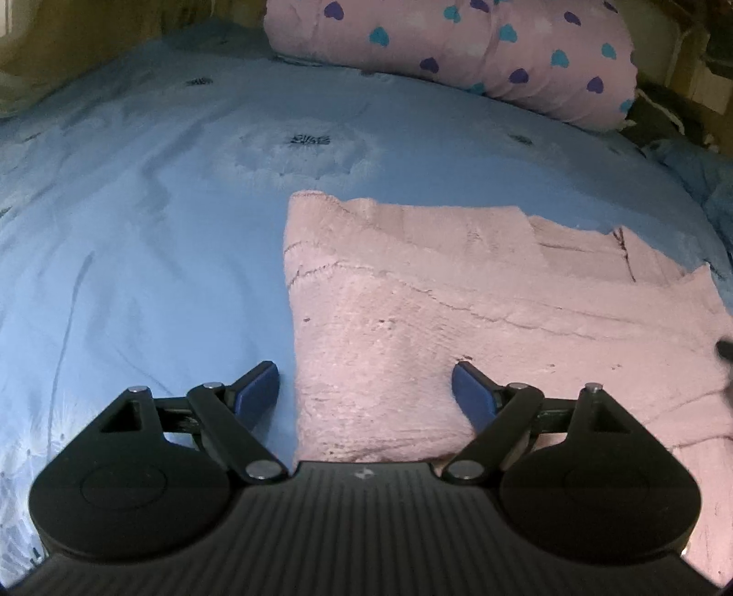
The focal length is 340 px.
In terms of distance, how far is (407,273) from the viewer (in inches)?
7.31

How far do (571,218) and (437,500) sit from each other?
349mm

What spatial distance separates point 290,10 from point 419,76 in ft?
1.057

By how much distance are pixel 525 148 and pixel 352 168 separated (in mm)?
327

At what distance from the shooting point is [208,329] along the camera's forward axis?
17.2cm

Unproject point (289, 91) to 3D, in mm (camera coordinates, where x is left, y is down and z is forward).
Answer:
(128, -321, 486)

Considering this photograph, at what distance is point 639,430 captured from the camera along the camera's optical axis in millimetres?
64

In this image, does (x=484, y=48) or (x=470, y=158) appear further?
(x=484, y=48)

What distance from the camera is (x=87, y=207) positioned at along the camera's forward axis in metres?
0.232

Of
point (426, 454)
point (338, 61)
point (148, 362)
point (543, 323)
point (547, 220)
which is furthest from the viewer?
point (338, 61)

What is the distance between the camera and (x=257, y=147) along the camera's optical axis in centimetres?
32.4

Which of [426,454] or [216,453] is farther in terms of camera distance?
[426,454]

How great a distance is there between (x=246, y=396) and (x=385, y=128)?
1.276 ft

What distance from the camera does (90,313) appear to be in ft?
0.535

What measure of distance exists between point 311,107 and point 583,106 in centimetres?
61.3

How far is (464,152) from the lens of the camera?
0.386m

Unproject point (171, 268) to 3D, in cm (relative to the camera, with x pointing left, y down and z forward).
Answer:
(12.9, -1.3, 19.9)

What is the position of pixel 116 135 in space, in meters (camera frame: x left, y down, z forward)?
(0.340, -0.205, 0.336)

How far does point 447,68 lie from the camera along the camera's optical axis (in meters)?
0.603

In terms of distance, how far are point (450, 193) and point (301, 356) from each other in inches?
8.85

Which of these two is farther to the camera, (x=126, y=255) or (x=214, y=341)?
(x=126, y=255)

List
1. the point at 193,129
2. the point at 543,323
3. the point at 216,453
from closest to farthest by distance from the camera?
the point at 216,453
the point at 543,323
the point at 193,129

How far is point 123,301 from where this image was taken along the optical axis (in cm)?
17.4
